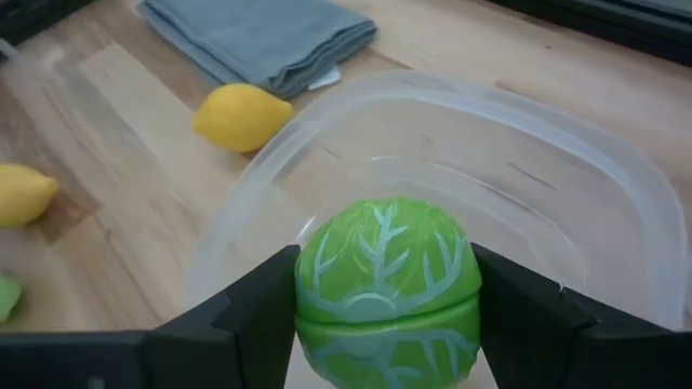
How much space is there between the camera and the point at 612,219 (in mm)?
173

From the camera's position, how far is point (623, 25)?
0.231 meters

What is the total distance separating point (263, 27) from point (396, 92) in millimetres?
172

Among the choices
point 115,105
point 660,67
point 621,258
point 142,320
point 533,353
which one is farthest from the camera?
point 115,105

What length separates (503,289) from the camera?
80 mm

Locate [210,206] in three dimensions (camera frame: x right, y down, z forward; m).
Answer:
(-0.087, 0.007, 0.224)

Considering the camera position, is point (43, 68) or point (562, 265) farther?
point (43, 68)

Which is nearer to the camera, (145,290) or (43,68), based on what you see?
(145,290)

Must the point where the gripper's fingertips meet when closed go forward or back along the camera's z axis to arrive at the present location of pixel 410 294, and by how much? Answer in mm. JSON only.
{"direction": "back", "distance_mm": 31}

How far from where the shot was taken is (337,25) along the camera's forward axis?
0.278 m

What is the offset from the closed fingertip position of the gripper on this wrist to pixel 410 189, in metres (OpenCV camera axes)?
(0.026, -0.022, 0.092)

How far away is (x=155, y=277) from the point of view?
0.671 ft

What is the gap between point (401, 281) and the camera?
7.8cm

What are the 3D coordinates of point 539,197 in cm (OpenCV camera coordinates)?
(10.2, 0.1, 18.7)

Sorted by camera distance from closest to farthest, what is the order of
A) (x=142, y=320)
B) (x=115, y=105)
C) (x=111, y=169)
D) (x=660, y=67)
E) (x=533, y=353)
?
(x=533, y=353) → (x=142, y=320) → (x=660, y=67) → (x=111, y=169) → (x=115, y=105)

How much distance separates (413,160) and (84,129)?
0.268 m

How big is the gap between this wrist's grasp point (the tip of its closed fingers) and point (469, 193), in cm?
10.4

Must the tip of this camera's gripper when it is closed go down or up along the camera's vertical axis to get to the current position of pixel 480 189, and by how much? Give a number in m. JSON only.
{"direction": "up", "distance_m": 0.022}

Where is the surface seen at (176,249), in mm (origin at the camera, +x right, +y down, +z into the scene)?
(-103, 32, 212)

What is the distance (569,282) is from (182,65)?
328mm

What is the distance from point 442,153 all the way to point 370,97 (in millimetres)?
57

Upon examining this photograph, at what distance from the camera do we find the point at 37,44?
14.61 inches

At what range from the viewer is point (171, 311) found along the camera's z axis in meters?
0.192

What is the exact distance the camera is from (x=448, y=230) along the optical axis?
86mm

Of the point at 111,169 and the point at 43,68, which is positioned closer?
the point at 111,169

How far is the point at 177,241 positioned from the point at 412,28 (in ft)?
0.770
